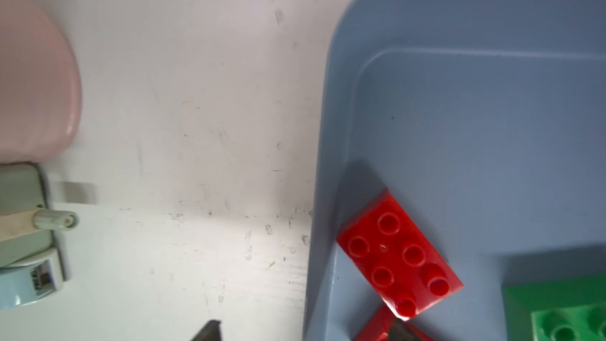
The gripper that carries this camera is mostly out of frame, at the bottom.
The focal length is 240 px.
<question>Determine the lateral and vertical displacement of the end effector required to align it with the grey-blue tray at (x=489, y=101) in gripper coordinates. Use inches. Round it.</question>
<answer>Shift 3 inches right and 3 inches up.</answer>
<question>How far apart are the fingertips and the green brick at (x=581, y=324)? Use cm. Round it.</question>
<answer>11 centimetres from the fingertips.</answer>
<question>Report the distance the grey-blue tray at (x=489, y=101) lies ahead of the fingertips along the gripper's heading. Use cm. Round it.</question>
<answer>About 5 centimetres, forward only.</answer>
